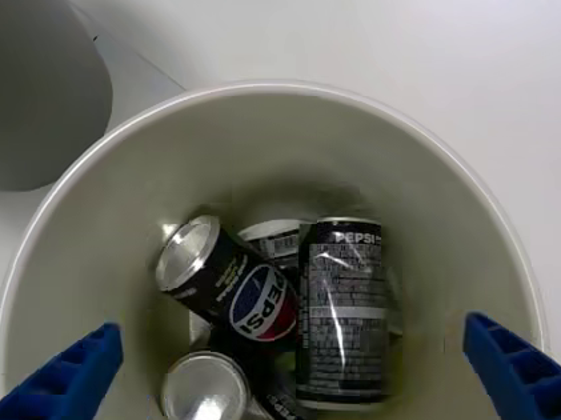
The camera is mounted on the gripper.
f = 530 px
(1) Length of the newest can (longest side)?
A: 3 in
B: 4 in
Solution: B: 4 in
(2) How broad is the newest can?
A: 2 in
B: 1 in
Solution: A: 2 in
